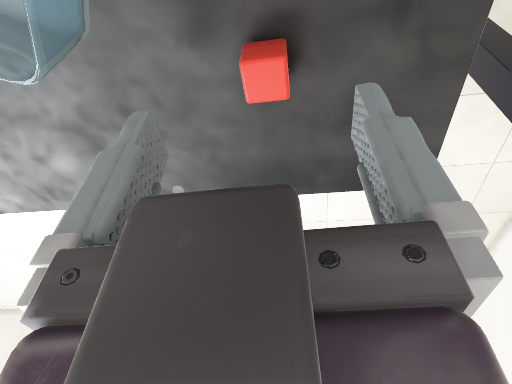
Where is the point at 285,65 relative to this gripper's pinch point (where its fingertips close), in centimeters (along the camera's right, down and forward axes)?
(1.6, -2.9, 0.1)

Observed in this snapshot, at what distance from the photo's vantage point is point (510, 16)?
0.816 meters

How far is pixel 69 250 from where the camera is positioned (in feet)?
0.267

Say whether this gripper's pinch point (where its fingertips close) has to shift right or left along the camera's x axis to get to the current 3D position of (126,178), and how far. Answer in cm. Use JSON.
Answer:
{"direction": "left", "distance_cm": 4.7}

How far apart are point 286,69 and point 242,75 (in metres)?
0.022

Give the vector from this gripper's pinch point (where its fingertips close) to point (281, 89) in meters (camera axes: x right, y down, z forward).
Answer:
(0.015, -0.020, 0.011)

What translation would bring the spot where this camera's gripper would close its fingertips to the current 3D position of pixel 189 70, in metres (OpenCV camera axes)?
(-0.038, -0.037, 0.030)

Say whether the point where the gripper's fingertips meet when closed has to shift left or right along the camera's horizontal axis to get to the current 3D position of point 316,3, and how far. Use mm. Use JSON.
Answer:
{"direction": "right", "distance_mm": 31}

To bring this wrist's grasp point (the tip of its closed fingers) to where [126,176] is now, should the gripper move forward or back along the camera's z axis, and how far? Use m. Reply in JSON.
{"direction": "back", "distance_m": 0.037}

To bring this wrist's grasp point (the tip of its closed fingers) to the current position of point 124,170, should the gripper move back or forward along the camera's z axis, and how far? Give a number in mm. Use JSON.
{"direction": "back", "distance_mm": 35}

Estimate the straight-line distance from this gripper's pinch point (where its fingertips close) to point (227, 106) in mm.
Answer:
54

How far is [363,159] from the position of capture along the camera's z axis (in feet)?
0.449

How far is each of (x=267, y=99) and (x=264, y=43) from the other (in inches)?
1.14

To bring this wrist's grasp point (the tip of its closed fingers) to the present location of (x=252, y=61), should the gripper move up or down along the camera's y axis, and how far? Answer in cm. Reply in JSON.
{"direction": "up", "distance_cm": 3.1}

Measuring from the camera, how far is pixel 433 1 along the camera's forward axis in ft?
0.505

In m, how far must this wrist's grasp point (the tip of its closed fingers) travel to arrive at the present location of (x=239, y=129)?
0.061

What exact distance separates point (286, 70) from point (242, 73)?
0.88 inches

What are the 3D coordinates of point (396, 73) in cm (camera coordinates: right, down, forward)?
(8.1, -6.8, 18.1)

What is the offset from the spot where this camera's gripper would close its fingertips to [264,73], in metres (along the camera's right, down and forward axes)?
(0.005, -0.026, 0.005)

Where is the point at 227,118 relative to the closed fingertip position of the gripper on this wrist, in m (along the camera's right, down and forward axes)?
(-0.018, -0.015, 0.054)
